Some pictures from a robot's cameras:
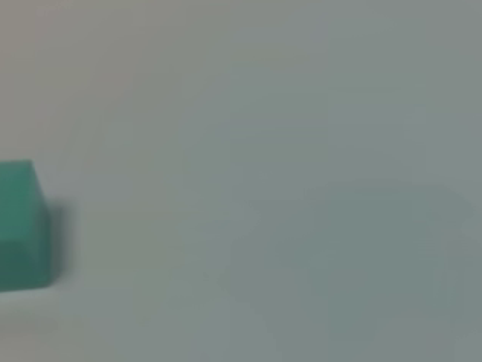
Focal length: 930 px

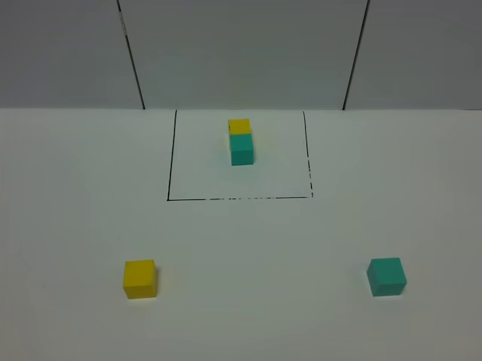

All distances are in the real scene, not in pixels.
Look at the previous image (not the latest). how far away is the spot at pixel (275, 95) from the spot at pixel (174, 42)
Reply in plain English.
Between the spot at pixel (174, 42) and the spot at pixel (275, 95), the distance is 6.6 cm.
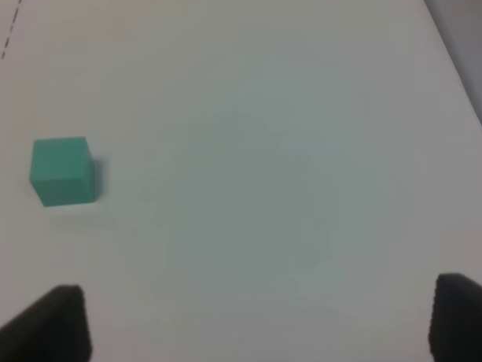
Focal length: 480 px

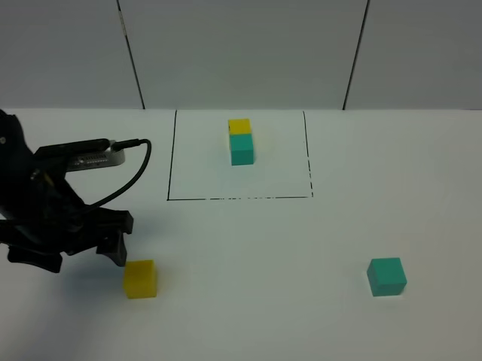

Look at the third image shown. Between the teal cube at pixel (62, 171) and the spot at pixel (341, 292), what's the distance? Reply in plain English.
A straight line from the teal cube at pixel (62, 171) to the spot at pixel (341, 292) would be 23.9 cm long.
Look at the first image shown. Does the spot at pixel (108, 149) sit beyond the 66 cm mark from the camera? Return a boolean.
False
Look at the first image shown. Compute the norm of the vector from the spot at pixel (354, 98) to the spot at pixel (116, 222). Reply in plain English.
A string stretched from the spot at pixel (354, 98) to the spot at pixel (116, 222) would measure 13.9 cm.
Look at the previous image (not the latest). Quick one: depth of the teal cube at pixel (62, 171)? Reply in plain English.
The estimated depth of the teal cube at pixel (62, 171) from the camera is 38.1 cm.
